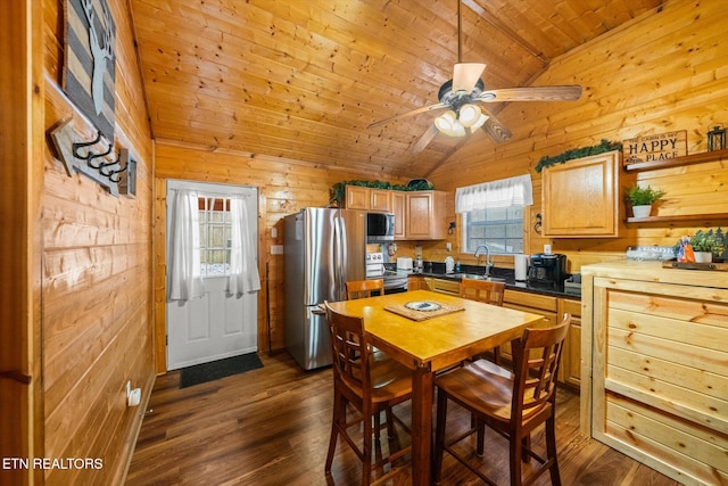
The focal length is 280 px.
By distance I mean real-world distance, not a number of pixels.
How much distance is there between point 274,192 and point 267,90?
122 cm

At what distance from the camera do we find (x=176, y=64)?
7.65ft

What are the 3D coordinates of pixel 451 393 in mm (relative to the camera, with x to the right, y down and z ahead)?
(479, 827, 1523)

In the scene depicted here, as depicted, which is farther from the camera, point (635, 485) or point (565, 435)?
point (565, 435)

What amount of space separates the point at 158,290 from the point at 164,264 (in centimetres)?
28

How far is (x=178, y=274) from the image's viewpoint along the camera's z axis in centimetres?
303

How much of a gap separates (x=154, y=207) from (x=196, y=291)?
99cm

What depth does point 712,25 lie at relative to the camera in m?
2.15

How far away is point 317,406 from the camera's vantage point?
234 centimetres

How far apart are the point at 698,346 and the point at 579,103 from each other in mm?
2460

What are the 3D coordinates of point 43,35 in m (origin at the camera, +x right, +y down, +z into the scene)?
(-0.90, -0.58, 0.78)

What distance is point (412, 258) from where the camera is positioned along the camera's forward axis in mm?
4668

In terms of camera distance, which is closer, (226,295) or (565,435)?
(565,435)

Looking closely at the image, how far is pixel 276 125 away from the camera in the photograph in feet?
10.3

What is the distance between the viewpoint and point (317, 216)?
9.82ft

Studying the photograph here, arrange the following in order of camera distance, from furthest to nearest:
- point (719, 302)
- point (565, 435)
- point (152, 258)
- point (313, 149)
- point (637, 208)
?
1. point (313, 149)
2. point (152, 258)
3. point (637, 208)
4. point (565, 435)
5. point (719, 302)

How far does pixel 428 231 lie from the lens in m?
4.22

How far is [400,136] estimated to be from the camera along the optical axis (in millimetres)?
3750

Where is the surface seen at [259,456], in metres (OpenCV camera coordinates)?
(-0.68, 1.39, 1.80)

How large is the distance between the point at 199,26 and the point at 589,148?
3518 millimetres

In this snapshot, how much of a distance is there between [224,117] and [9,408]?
9.45 ft

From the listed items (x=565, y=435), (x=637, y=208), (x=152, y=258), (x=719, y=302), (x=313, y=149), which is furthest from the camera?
(x=313, y=149)

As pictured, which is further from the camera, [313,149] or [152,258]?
[313,149]
